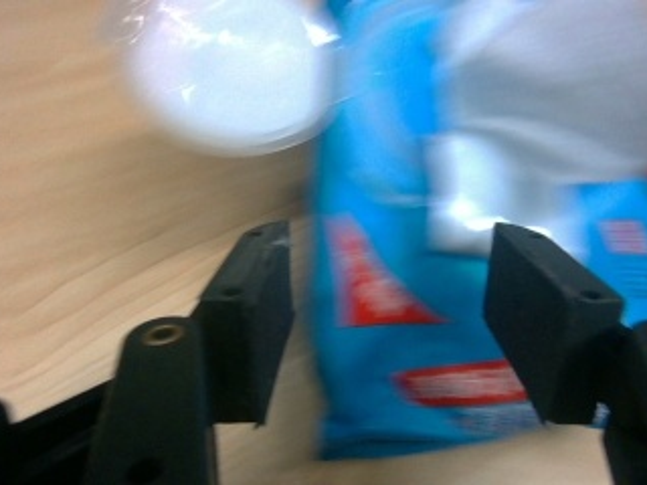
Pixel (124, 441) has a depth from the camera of 5.0 cm.
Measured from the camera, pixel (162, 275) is 18.8 cm away.
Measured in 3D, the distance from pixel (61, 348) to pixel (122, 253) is 4.4 cm.
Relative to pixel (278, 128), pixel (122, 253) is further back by 4.3 cm.
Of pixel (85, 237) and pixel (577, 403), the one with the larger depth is pixel (85, 237).
